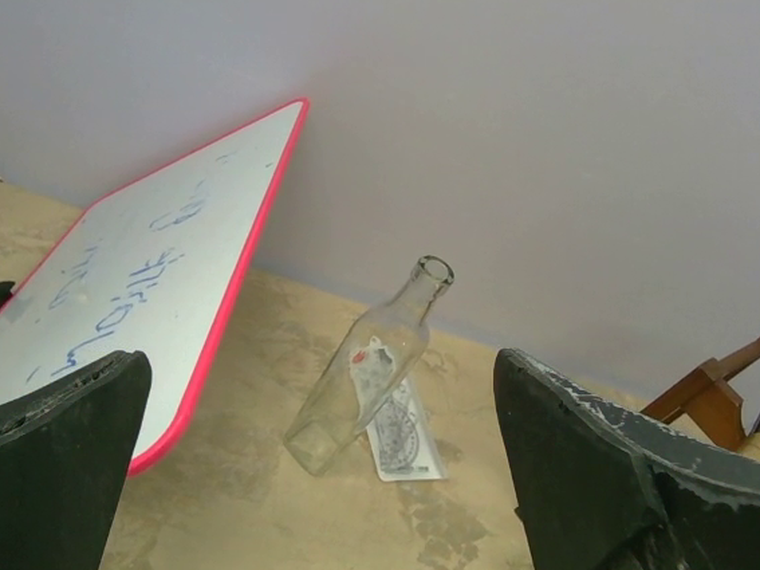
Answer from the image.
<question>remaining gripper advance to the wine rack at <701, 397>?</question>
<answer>5.8 inches.</answer>
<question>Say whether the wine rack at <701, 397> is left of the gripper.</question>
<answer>No.</answer>
